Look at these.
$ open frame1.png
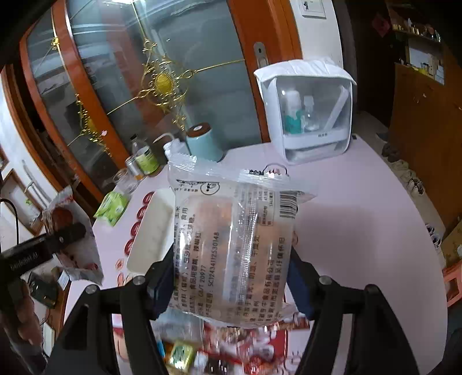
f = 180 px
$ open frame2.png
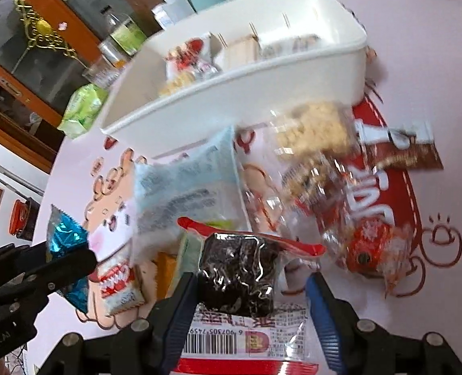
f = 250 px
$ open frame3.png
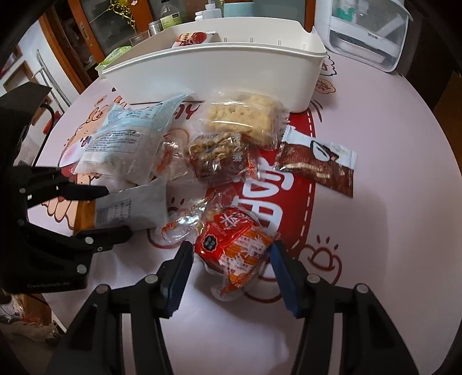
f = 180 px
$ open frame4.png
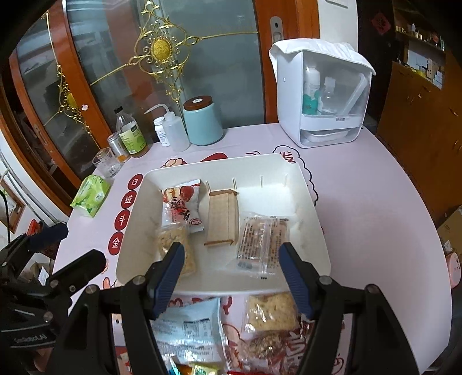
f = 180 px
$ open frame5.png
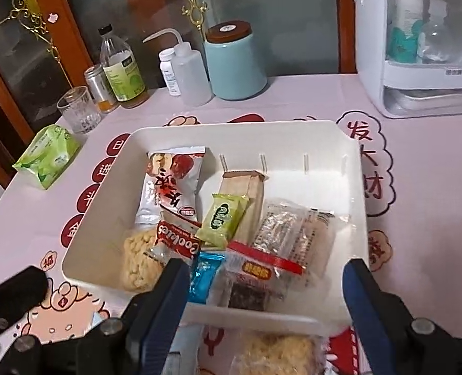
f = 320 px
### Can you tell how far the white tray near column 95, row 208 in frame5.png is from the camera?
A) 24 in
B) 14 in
B

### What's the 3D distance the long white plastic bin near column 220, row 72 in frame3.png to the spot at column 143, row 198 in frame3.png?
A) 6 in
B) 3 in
A

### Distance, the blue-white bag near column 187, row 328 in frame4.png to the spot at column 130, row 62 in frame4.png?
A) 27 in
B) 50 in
A

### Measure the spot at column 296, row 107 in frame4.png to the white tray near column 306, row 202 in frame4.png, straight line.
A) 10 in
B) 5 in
A

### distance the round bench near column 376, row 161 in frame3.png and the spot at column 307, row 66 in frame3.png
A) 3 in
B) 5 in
B

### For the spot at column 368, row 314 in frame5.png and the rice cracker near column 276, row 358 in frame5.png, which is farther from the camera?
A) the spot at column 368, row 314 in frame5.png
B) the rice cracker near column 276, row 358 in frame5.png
B

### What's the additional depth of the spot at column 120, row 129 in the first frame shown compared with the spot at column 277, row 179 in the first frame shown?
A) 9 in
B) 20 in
B

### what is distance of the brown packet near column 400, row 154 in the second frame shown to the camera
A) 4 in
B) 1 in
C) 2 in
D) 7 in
D

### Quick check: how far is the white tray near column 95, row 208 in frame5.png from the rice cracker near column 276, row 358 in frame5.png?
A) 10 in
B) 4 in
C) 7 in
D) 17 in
A

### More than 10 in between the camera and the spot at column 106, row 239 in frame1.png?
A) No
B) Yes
B

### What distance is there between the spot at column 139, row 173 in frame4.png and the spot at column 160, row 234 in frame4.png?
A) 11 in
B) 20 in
A

